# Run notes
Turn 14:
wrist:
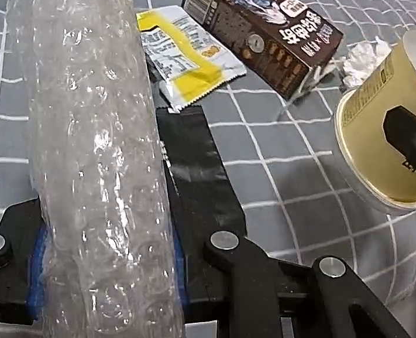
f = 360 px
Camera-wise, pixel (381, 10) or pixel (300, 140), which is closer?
Should be pixel (300, 140).
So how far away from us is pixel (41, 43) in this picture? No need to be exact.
Close to 9 centimetres.
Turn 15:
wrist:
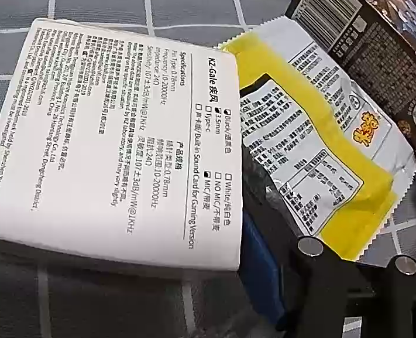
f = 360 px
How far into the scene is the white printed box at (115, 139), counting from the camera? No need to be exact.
Approximately 9 centimetres.
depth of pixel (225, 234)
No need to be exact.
9 centimetres or so.
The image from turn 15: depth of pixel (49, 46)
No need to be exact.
Around 9 centimetres.
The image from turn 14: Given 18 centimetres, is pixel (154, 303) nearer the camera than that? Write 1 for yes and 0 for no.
1
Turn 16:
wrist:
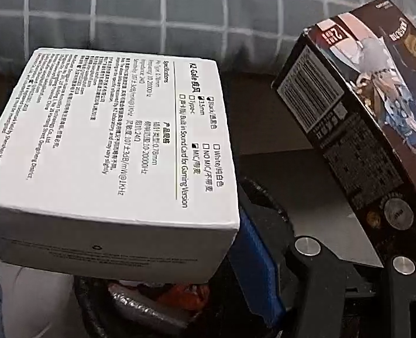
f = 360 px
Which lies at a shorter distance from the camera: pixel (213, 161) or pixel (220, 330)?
Pixel (213, 161) is nearer the lens.
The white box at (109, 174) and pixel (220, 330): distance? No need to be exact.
48 centimetres or so.
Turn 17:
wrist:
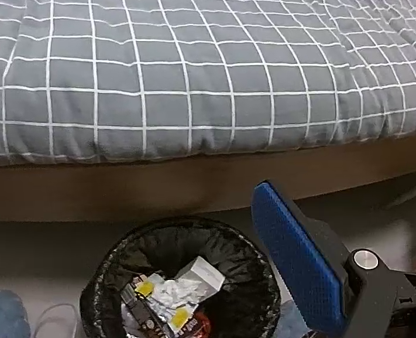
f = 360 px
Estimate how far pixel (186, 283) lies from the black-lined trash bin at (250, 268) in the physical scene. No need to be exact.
The distance is about 12 centimetres.
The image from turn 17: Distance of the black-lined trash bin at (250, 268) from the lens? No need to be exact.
It's 59 centimetres away.
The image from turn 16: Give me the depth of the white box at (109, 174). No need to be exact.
About 9 centimetres.
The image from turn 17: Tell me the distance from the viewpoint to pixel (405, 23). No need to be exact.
Its depth is about 58 centimetres.
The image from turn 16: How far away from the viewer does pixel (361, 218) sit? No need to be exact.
Pixel (361, 218) sits about 17 centimetres away.
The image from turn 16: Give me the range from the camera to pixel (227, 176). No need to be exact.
About 10 centimetres from the camera.
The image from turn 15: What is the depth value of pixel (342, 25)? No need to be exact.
It's 16 centimetres away.
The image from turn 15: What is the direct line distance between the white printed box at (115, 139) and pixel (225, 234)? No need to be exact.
Estimated: 4 centimetres.
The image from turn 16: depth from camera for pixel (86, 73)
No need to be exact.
Depth: 11 centimetres.
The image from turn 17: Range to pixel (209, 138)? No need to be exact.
39 centimetres or so.
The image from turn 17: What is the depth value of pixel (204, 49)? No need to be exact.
40 centimetres from the camera.
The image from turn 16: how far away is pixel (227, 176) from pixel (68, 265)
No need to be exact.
5 centimetres
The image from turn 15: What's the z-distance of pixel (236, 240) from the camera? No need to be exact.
Approximately 9 centimetres.
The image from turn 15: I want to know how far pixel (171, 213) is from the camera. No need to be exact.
That's 9 centimetres.
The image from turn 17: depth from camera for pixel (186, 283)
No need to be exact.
Around 64 centimetres.
